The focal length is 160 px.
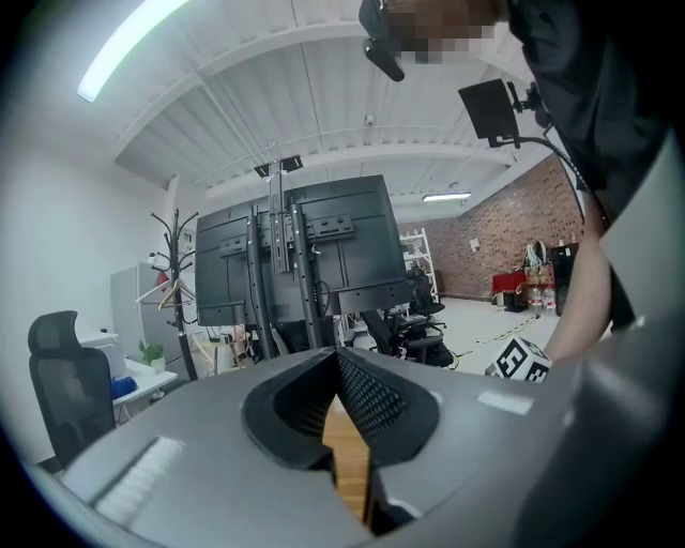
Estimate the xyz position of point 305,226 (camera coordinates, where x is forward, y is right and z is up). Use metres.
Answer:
(0.664, -0.140, 0.192)

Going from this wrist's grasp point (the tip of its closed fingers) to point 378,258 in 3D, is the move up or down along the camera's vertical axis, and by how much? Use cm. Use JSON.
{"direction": "up", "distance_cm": 11.3}

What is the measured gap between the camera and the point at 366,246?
73.4 centimetres

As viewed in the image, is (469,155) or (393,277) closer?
(393,277)

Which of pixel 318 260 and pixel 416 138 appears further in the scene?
pixel 416 138

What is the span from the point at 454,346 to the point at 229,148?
157.98 inches

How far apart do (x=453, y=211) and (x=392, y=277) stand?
14.132 ft

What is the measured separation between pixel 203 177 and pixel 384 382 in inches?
117.89

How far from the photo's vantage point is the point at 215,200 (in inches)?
84.91

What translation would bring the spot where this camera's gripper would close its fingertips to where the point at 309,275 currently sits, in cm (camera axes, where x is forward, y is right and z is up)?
(50.9, -12.0, 3.8)

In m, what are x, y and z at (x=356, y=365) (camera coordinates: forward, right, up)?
(0.087, 0.011, -0.055)

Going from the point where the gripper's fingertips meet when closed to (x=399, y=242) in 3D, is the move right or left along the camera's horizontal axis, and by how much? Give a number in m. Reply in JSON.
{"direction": "right", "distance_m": 0.284}

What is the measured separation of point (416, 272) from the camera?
3.153 meters

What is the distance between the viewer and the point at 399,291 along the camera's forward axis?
0.692m

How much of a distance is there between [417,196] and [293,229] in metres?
3.740

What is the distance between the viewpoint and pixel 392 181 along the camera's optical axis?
2.783 meters

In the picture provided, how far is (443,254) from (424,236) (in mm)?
1367

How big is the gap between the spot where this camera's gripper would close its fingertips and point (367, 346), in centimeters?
275.3

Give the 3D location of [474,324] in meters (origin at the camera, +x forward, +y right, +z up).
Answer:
(2.338, 2.456, -0.966)

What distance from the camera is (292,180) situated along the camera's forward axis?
235.9 cm

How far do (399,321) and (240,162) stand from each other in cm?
312.1

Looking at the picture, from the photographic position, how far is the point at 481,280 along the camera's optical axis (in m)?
3.464

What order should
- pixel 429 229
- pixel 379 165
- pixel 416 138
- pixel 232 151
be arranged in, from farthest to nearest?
pixel 429 229 → pixel 379 165 → pixel 416 138 → pixel 232 151

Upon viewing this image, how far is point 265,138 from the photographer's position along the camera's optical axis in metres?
1.504

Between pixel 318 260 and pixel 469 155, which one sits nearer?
pixel 318 260

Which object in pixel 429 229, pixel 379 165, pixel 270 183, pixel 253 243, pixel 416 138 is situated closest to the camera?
pixel 253 243

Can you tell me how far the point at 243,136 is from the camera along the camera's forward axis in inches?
54.04
